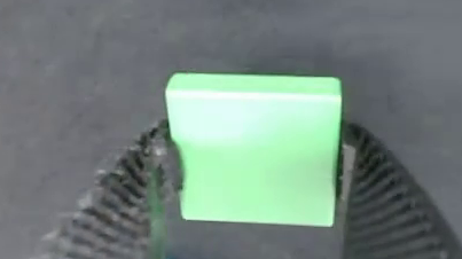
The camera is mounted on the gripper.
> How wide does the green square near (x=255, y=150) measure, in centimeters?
3.8 centimeters
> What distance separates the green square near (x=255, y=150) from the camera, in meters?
0.121 meters
